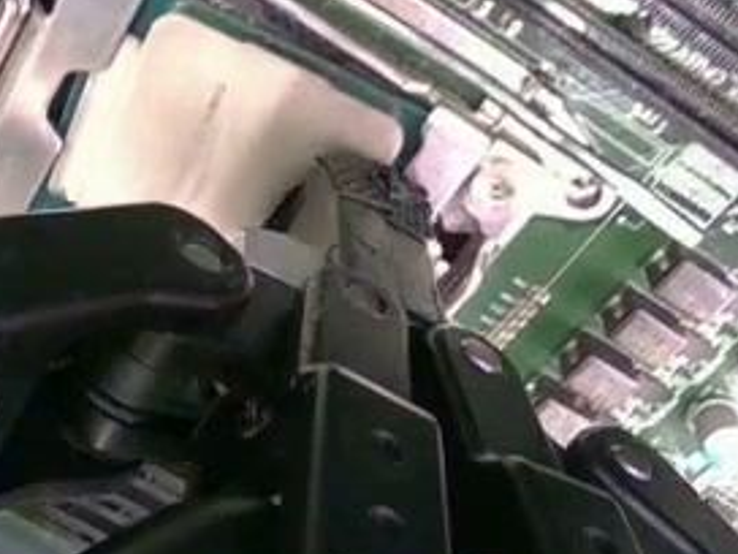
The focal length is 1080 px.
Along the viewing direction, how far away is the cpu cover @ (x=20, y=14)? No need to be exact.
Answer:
Around 15 cm.
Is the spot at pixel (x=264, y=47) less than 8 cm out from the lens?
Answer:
no
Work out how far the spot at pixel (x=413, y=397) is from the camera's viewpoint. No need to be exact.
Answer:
The camera is 12 cm from the spot at pixel (x=413, y=397).
